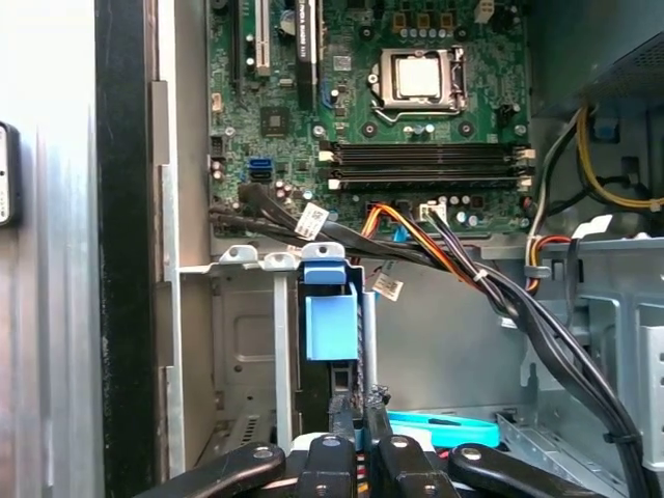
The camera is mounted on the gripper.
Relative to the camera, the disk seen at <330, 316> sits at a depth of 16.6 centimetres.
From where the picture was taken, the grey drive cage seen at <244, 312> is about 31.5 centimetres away.
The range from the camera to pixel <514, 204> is 31.6 centimetres.
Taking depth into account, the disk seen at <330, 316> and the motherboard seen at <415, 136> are 19.5 centimetres apart.
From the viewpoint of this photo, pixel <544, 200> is 31.0 centimetres away.
